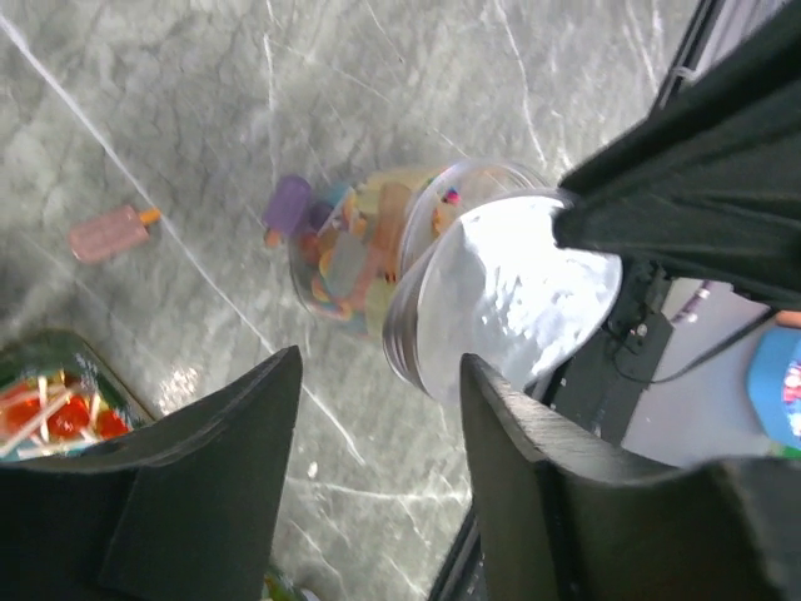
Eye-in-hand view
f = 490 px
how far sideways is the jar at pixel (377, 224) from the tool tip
left by 0.3cm
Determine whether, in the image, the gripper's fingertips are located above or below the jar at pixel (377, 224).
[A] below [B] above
[A] below
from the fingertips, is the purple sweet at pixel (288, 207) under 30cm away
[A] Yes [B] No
[A] Yes
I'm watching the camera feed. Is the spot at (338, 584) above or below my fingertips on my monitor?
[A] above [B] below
[B] below
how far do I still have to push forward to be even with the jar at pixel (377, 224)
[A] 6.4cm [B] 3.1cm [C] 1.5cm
[A] 6.4cm
